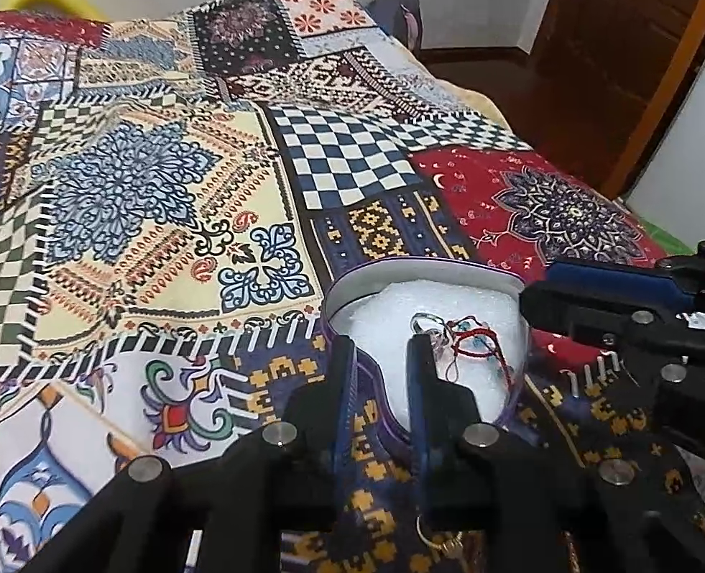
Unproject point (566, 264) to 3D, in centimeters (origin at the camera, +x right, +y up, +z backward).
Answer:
(8.1, 0.7, -15.4)

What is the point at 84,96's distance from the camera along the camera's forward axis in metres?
0.391

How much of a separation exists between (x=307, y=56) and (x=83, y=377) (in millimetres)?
515

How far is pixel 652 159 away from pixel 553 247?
1.067 m

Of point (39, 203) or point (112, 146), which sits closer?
point (39, 203)

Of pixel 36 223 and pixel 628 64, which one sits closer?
pixel 36 223

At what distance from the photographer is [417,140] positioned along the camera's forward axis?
0.348 meters

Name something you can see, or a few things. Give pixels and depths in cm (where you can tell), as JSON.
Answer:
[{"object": "small gold ring", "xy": [443, 541]}, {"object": "patchwork bedspread", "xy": [133, 205], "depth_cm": 24.7}, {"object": "heart-shaped purple box", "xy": [363, 278], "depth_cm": 21.6}, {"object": "red cord bracelet", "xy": [471, 340]}]

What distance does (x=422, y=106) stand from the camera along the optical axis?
45.4 cm

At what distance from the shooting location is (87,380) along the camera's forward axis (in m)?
0.179

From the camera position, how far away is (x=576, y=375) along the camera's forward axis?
20.9 centimetres

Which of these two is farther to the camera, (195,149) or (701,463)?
(195,149)

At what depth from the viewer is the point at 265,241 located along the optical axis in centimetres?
25.4

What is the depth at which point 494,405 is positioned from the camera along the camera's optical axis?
175 mm

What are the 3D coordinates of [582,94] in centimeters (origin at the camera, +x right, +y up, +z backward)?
(103.7, 85.2, -166.5)

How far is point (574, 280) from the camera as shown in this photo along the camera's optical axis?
14.9cm

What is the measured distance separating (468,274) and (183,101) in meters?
0.372

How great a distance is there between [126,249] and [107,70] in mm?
322
